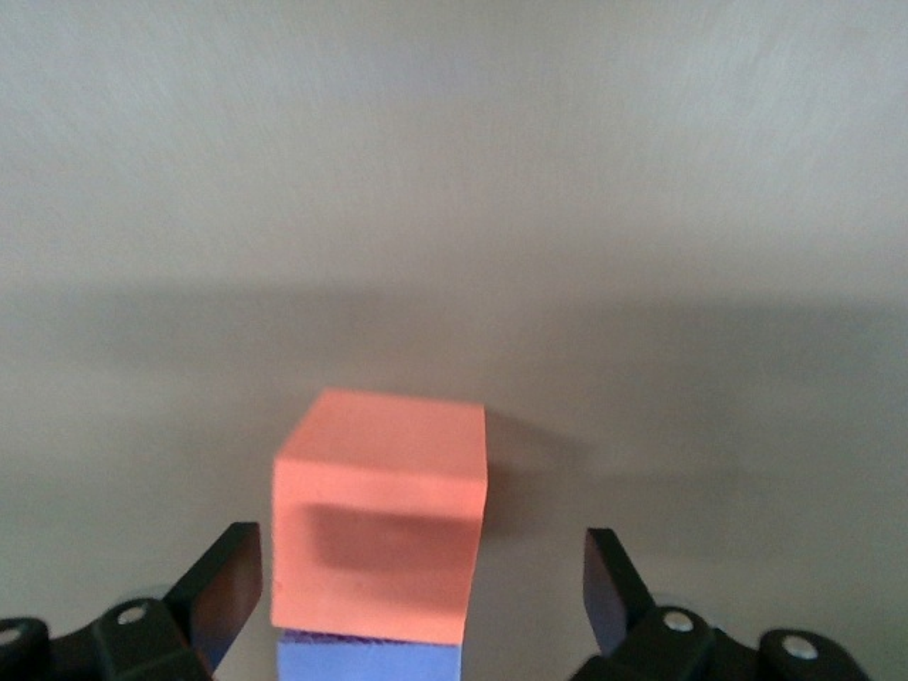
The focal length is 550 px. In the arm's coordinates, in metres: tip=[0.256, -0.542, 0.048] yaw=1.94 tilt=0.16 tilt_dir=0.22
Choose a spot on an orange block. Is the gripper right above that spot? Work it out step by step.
Orange block: pixel (379, 512)
Spot straight below the gripper: (423, 554)
Gap right in the picture ~ -0.012 m
Gap up in the picture ~ 0.017 m
Picture right, in the arm's axes = (cos(yaw), sin(yaw)) = (cos(1.94), sin(1.94)) = (-0.361, 0.933)
Picture up, in the arm's axes = (-sin(yaw), cos(yaw)) = (-0.933, -0.361)
Move = gap right * picture right + gap up * picture up = -0.012 * (-0.361, 0.933) + 0.017 * (-0.933, -0.361) = (-0.012, -0.017) m
Goal = tip + move = (0.256, -0.542) + (-0.012, -0.017) = (0.244, -0.559) m
Length of the move = sqrt((-0.012)**2 + (-0.017)**2) = 0.021 m
Lined up (within 0.02 m)? 0.021 >= 0.02, so no
